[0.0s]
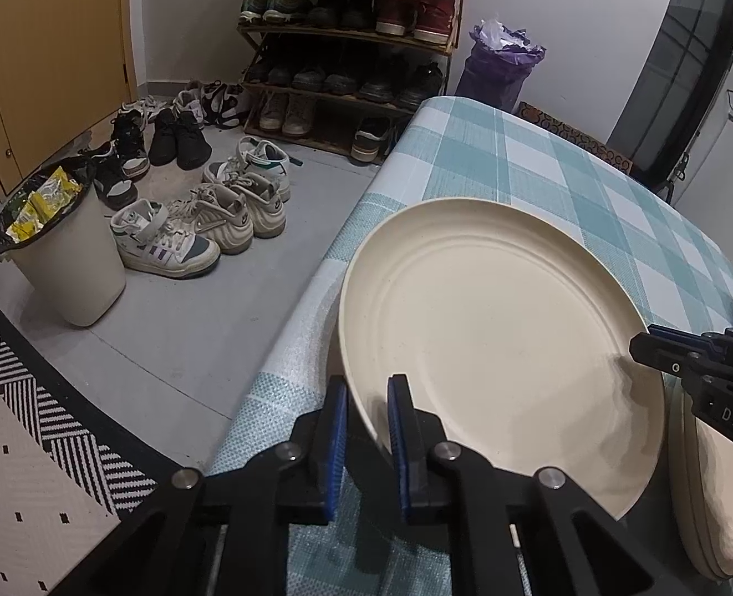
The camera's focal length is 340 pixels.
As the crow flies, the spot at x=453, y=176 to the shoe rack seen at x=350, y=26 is 0.794 meters.
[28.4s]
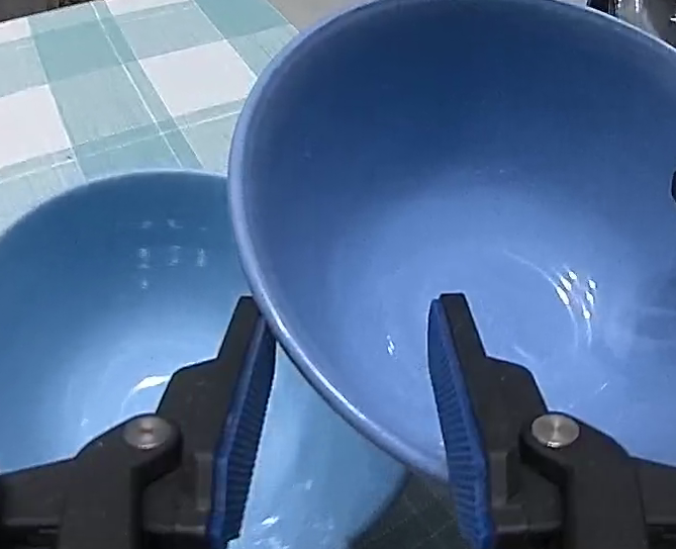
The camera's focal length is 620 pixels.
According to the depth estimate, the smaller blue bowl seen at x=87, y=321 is 0.252 meters from the camera.
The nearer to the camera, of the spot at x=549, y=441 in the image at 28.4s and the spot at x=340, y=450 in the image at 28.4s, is the spot at x=549, y=441 in the image at 28.4s.
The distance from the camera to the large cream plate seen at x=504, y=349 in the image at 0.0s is 0.167 meters.
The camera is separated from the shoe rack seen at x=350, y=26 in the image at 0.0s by 0.722 meters.
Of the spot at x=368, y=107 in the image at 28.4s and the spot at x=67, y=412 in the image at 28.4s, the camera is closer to the spot at x=368, y=107 in the image at 28.4s.
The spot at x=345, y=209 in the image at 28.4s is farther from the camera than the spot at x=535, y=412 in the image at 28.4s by 0.093 meters.
